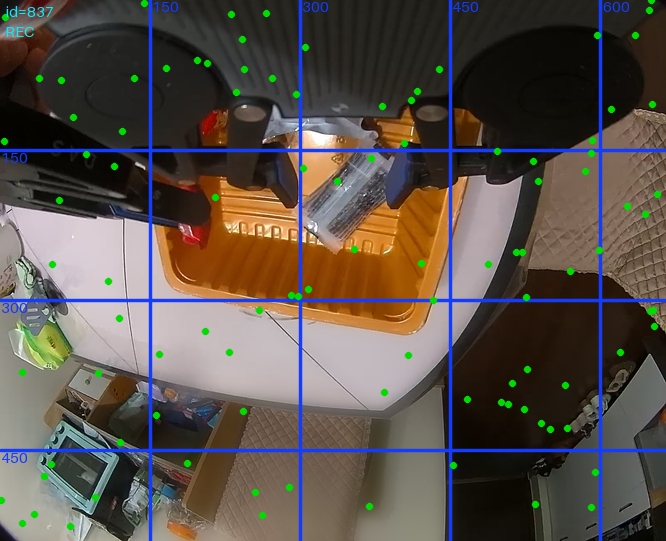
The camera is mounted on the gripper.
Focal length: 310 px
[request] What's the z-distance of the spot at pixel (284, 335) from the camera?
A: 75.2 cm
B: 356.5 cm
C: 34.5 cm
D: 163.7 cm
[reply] C: 34.5 cm
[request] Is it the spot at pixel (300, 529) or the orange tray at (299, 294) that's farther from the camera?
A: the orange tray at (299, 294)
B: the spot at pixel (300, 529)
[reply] B: the spot at pixel (300, 529)
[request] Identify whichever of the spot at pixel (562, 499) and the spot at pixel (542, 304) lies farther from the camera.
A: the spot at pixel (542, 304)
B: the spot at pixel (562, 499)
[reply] B: the spot at pixel (562, 499)
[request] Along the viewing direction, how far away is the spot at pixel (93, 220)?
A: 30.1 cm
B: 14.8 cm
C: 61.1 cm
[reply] A: 30.1 cm
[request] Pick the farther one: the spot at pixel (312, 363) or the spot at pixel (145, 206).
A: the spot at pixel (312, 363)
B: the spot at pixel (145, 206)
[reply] A: the spot at pixel (312, 363)
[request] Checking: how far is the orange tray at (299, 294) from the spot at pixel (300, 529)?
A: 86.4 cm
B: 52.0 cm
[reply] A: 86.4 cm
